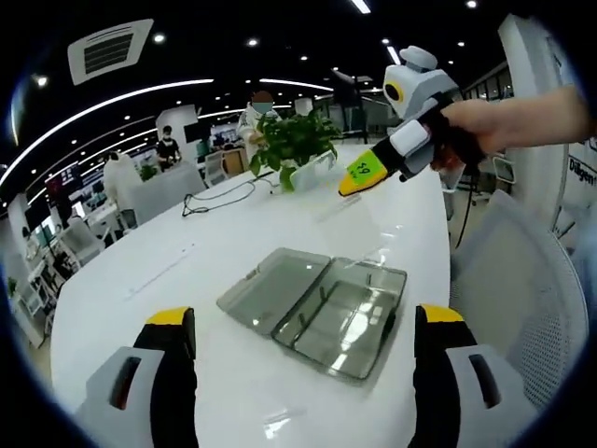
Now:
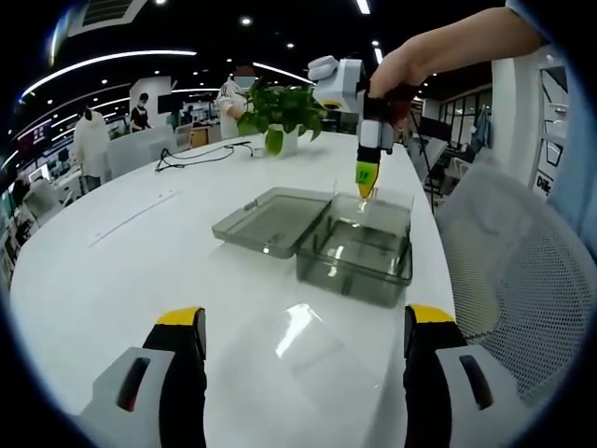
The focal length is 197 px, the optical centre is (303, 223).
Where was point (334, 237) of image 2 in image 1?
[327, 305]
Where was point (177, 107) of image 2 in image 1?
[205, 134]
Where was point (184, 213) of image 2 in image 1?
[202, 272]
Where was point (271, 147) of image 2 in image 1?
[287, 184]
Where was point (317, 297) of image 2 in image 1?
[294, 369]
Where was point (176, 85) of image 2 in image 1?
[201, 111]
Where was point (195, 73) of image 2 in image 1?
[217, 98]
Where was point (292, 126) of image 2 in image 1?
[305, 158]
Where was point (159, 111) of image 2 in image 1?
[188, 140]
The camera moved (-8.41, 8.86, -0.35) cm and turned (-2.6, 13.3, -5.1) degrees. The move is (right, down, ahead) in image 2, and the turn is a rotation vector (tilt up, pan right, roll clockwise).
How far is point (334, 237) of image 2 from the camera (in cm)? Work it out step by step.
Match in image 1: (327, 305)
Lens distortion: too large to triangulate
Depth ≈ 28.3 cm
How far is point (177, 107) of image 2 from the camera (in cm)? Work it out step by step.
Match in image 1: (205, 134)
Lens distortion: too large to triangulate
Depth ≈ 263.6 cm
